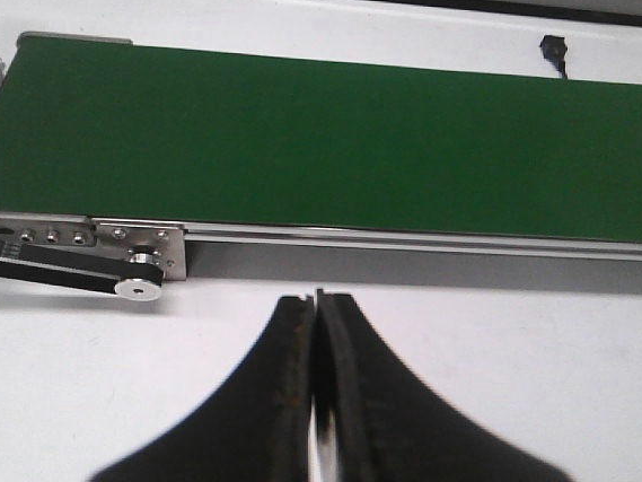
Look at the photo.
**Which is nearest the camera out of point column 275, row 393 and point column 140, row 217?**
Point column 275, row 393

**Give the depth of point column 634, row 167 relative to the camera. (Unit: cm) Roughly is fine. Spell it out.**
Thirty-nine centimetres

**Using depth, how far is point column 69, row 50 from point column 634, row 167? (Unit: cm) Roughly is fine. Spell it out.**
Forty centimetres

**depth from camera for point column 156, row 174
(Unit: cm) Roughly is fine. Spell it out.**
Thirty-four centimetres

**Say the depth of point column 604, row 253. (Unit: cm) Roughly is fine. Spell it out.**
Thirty-seven centimetres

